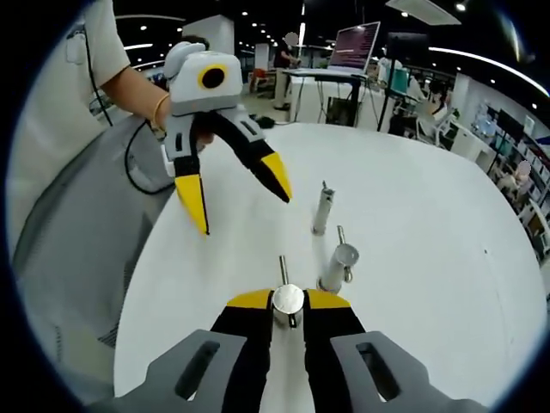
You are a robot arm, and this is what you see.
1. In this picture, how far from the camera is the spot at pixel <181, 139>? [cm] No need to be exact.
14
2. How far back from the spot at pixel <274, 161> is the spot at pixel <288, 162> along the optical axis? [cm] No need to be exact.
17
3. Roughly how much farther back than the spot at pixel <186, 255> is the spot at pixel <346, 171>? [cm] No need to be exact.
13
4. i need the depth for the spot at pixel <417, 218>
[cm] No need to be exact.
24
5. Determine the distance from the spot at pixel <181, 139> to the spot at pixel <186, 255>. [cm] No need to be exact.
13
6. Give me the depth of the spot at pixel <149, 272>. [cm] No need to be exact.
17
